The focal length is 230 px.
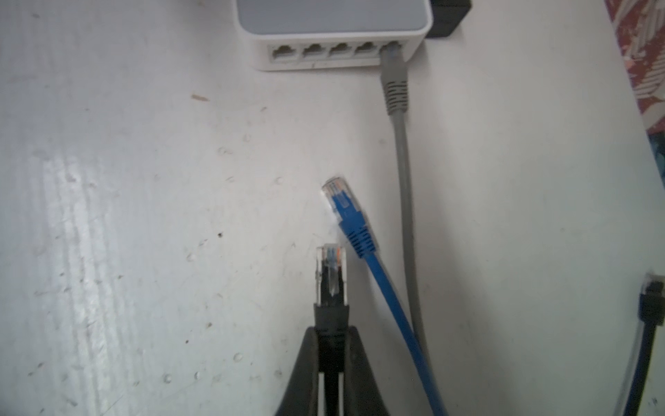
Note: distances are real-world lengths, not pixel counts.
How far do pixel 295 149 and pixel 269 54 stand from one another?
0.047 metres

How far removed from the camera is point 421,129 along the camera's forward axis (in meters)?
0.161

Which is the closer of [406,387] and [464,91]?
[406,387]

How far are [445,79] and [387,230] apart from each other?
0.118 m

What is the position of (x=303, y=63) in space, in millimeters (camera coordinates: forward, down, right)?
(132, -74, -15)

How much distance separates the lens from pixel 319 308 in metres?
0.088

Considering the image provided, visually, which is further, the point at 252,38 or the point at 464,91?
the point at 464,91

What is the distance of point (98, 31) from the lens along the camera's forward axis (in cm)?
11.2

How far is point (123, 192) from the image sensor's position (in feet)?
0.351

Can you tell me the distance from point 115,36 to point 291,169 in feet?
0.339

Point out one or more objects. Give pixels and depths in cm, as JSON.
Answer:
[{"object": "black plug", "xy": [331, 281], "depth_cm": 9.0}, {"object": "gray plug", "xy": [393, 71], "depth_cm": 12.9}, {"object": "blue plug", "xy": [345, 212], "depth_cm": 12.8}, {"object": "black power adapter", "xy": [445, 18], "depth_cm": 15.8}, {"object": "switch", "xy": [335, 32], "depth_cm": 11.7}, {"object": "tabletop", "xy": [125, 215], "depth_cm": 10.6}]

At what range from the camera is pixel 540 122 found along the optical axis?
0.200 meters

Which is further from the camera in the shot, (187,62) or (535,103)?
(535,103)

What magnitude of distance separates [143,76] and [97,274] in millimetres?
89

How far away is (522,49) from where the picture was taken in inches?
8.08

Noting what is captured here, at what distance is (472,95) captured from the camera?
18.0 cm

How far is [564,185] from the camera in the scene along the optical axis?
0.198 metres

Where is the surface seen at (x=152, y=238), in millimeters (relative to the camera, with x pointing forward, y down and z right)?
(108, 15, -83)
